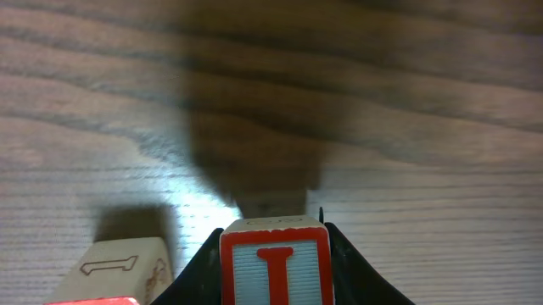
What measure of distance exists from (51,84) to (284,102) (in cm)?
8.0

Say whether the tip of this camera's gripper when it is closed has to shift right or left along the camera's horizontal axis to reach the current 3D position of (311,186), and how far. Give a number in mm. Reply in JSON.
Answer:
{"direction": "right", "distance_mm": 18}

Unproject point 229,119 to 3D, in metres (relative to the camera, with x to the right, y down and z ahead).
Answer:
(-0.014, -0.012, 0.100)

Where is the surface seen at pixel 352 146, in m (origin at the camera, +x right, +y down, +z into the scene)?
(0.032, -0.002, 0.106)

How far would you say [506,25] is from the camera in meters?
0.096

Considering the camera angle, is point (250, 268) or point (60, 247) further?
point (60, 247)

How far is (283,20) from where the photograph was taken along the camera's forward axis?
9.1 centimetres

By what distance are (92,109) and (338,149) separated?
0.091m

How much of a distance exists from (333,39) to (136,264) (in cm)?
10.5

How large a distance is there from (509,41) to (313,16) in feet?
0.236

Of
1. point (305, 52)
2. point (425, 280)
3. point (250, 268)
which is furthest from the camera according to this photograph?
point (425, 280)

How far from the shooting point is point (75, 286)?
0.292 ft

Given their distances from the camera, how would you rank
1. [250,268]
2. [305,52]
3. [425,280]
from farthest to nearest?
[425,280] > [305,52] > [250,268]

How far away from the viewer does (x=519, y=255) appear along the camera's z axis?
0.424 feet

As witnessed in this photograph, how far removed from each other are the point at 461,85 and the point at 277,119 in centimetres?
7.0

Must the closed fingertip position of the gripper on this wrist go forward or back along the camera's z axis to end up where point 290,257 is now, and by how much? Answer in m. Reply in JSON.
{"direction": "back", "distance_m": 0.021}

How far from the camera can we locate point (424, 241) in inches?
4.85

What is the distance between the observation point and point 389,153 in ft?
0.355

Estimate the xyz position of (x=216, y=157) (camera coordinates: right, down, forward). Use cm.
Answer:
(-2.0, 0.2, 10.4)

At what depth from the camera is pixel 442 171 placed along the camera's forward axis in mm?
112

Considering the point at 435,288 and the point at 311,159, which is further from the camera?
the point at 435,288

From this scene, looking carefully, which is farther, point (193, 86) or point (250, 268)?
point (193, 86)

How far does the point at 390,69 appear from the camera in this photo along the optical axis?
9.8cm

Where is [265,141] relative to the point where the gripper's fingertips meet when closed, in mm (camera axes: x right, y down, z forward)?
(-1, -38, 9)

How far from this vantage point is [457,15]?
3.69 inches

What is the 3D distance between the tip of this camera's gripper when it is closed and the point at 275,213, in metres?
0.021
